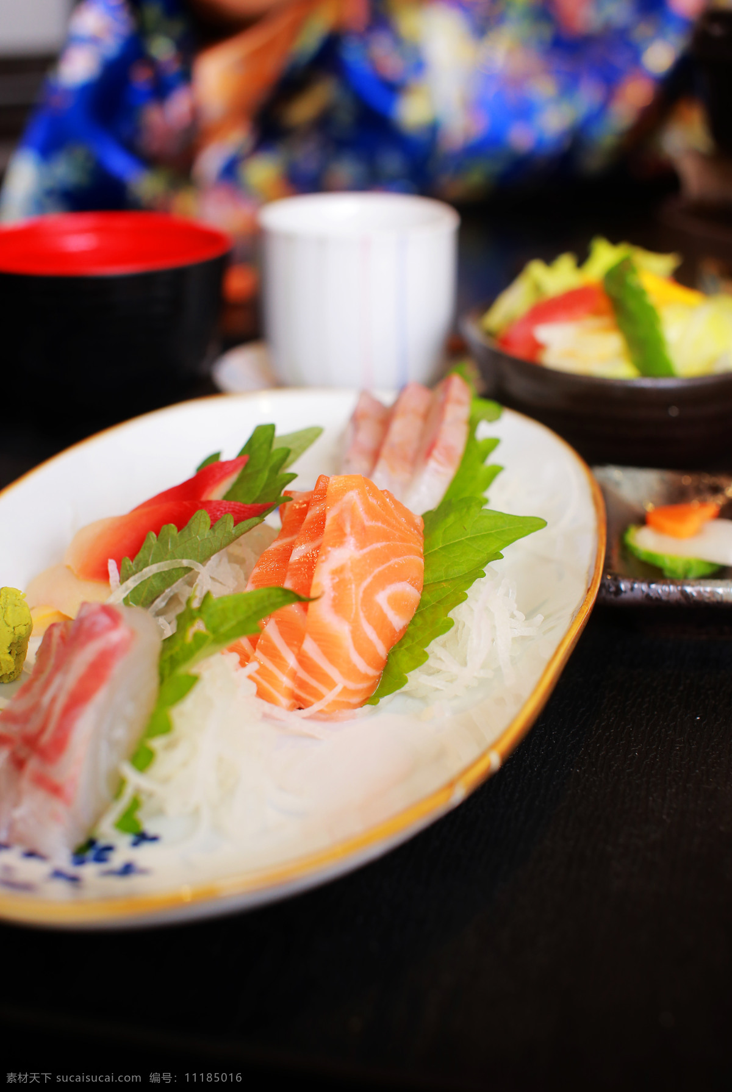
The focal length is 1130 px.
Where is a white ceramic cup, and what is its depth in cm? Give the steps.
Location: (357, 287)
Opposite edges: (296, 386), (416, 198)
Span in pixels = sqrt((416 - 296)^2 + (386 - 198)^2) = 223 px
Real span ≈ 8.6 cm
Depth = focal length * real span / span in pixels = 1130 * 8.6 / 223 = 43.6 cm
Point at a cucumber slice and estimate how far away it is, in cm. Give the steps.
Location: (670, 560)
Opposite edges: (623, 541), (710, 575)
Span in pixels = sqrt((710 - 623)^2 + (575 - 541)^2) = 93 px
Real span ≈ 2.7 cm
Depth = focal length * real span / span in pixels = 1130 * 2.7 / 93 = 32.8 cm
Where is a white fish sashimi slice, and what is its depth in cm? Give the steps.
Location: (440, 444)
Opposite edges: (419, 514), (460, 375)
Span in pixels = sqrt((460 - 419)^2 + (514 - 375)^2) = 145 px
Real span ≈ 4.3 cm
Depth = focal length * real span / span in pixels = 1130 * 4.3 / 145 = 33.5 cm
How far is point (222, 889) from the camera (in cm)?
21.6
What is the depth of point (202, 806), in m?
0.242
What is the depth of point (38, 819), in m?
0.233
